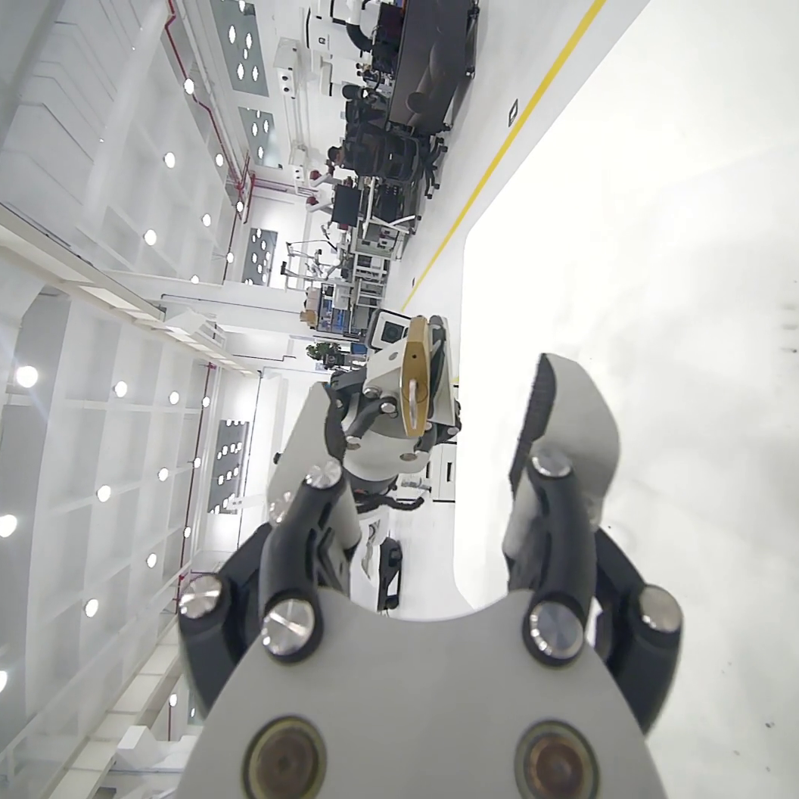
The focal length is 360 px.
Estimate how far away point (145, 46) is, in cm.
339.7
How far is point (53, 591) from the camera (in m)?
3.143
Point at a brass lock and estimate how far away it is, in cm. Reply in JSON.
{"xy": [417, 377], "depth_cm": 16.8}
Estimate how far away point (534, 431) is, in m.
0.096
